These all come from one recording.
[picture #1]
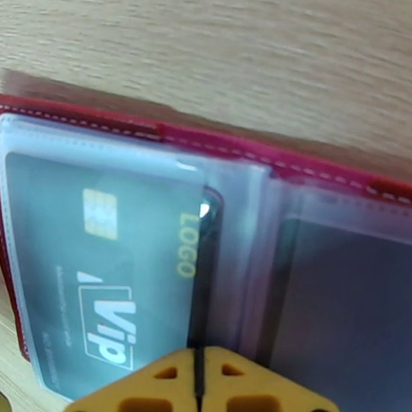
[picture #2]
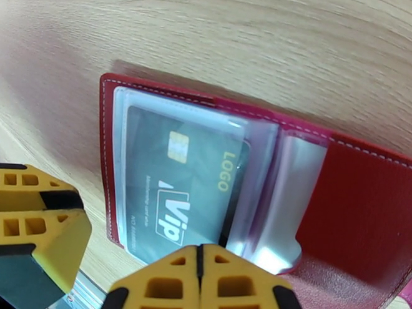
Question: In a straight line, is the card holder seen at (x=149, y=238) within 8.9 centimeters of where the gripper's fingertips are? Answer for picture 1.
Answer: Yes

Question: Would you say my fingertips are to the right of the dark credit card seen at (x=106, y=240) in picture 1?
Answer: Yes

